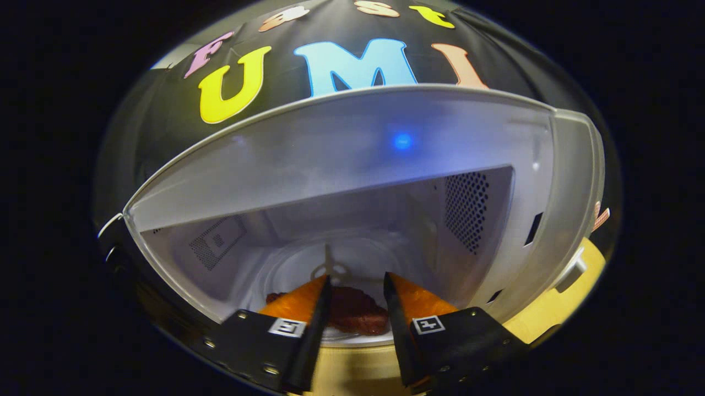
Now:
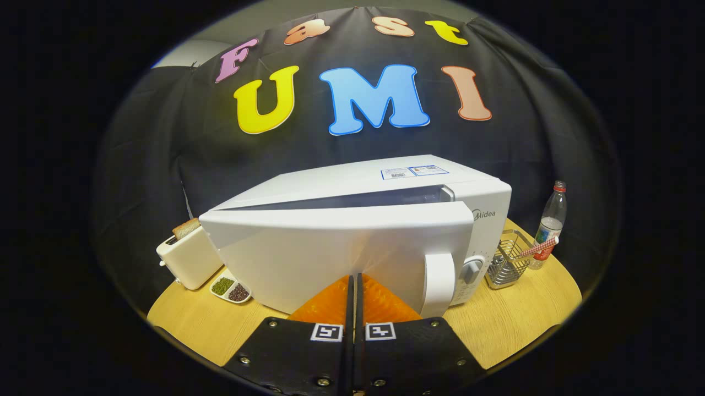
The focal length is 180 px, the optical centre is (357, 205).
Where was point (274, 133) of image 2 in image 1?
[237, 117]
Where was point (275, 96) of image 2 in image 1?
[242, 78]
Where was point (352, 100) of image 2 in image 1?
[333, 72]
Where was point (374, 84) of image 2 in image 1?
[359, 56]
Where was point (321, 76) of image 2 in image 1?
[297, 51]
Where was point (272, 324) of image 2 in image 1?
on the gripper
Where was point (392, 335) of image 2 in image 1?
on the gripper
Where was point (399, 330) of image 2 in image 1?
on the gripper
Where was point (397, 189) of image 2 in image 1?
out of view
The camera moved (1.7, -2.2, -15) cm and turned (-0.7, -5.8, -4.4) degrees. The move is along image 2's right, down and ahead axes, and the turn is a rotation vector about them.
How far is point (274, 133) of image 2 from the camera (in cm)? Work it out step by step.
In image 1: (237, 117)
Lens distortion: too large to triangulate
Estimated depth ≈ 56.1 cm
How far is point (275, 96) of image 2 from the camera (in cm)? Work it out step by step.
In image 1: (242, 78)
Lens distortion: too large to triangulate
Estimated depth ≈ 51.0 cm
